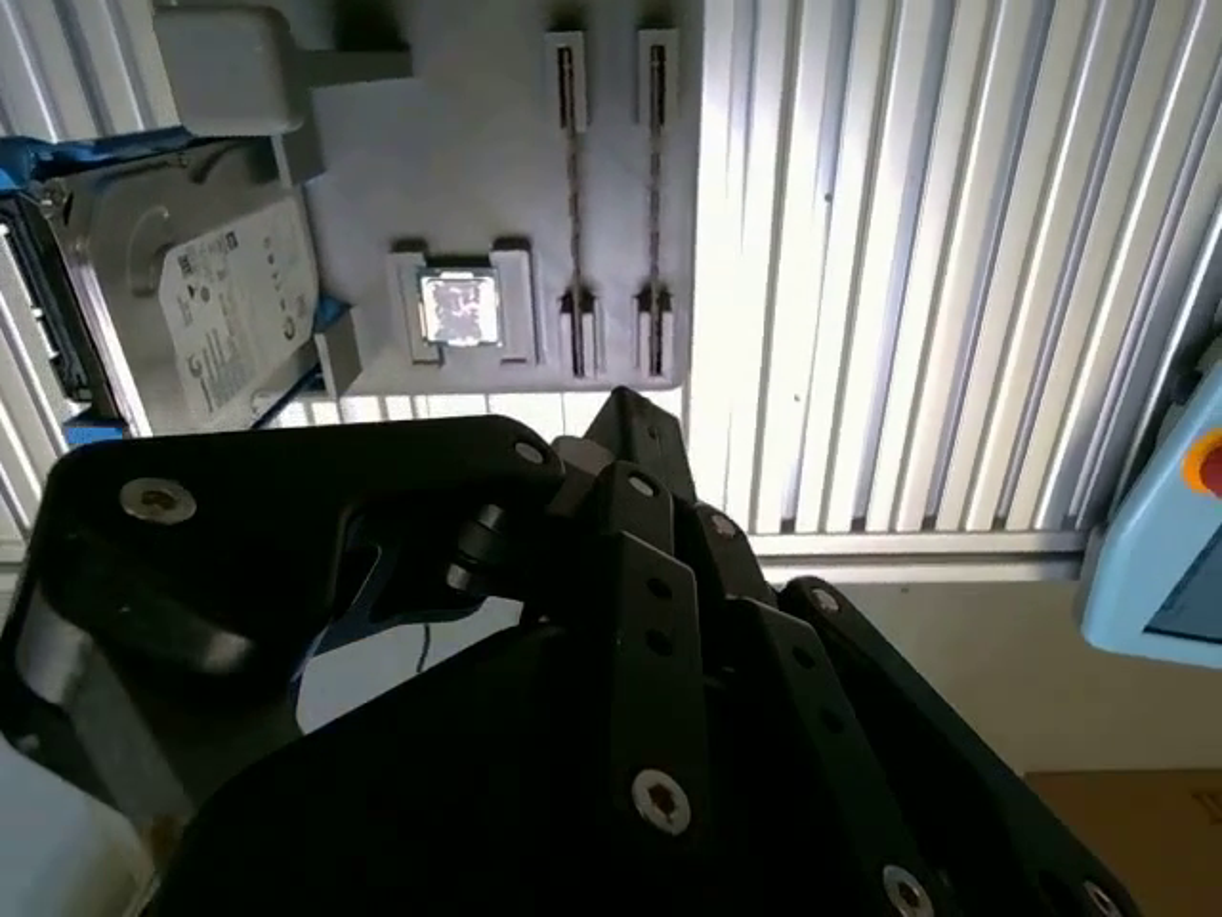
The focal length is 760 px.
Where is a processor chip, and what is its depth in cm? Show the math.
Pixel: (457, 310)
Endpoints: (422, 308), (499, 308)
Size in the image = 499 − 422 = 77 px
Physical size ≈ 3.5 cm
Distance = focal length × physical size ÷ size in the image = 760 × 3.5 ÷ 77 = 34.5 cm
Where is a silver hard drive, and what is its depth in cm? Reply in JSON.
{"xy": [210, 325], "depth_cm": 26.1}
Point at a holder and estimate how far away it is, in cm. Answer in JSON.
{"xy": [478, 153], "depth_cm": 32.4}
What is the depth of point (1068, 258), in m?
0.35
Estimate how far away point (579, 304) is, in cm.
34.6
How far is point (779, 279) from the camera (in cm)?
35.7
